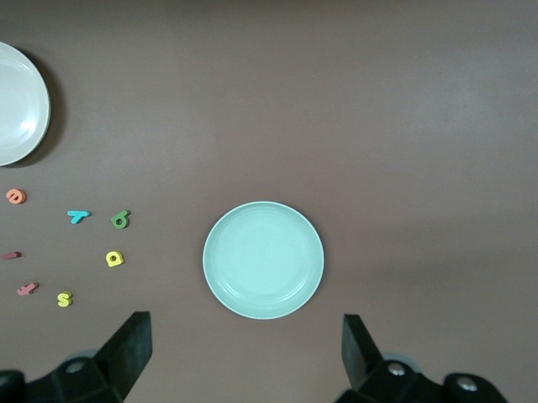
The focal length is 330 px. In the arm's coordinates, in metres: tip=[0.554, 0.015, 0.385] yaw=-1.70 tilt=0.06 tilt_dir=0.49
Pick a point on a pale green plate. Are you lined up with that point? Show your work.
Pale green plate: pixel (264, 249)
Going straight down, the gripper lands at: (270, 222)
Error right in the image ≈ -0.011 m
Error up in the image ≈ -0.047 m
Image right, in the arm's axes = (cos(yaw), sin(yaw)) = (cos(-1.70), sin(-1.70)) = (-0.129, -0.992)
Image up, in the arm's axes = (-sin(yaw), cos(yaw)) = (0.992, -0.129)
Move = error right × image right + error up × image up = -0.011 × (-0.129, -0.992) + (-0.047) × (0.992, -0.129) = (-0.045, 0.017) m
New position = tip + move = (0.554, 0.015) + (-0.045, 0.017) = (0.509, 0.032) m
Length of the move = √((-0.045)² + 0.017²) = 0.048 m
Lined up (within 0.02 m)? 0.048 ≥ 0.02, so no
